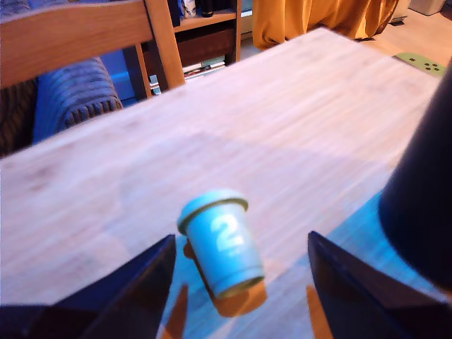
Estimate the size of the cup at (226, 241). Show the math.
True span: about 4.5 cm
Endpoints: (202, 196), (250, 286)
Span in the image = sqrt((250 - 202)^2 + (286 - 196)^2) = 102 px
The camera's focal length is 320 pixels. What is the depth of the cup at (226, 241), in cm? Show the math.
Distance = focal length * true span / span in the image = 320 * 4.5 / 102 = 14.1 cm
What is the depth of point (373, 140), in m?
0.22
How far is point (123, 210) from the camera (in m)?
0.18
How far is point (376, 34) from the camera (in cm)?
183.8
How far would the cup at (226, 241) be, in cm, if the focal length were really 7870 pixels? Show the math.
Distance = focal length * true span / span in the image = 7870 * 4.5 / 102 = 347.2 cm
